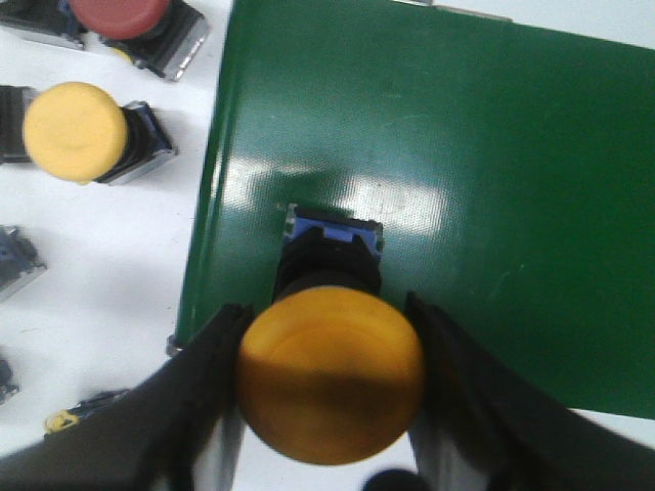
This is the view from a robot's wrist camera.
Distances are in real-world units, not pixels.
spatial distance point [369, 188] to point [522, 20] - 137mm
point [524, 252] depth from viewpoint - 205mm
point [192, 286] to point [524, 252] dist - 135mm
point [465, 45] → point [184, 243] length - 170mm
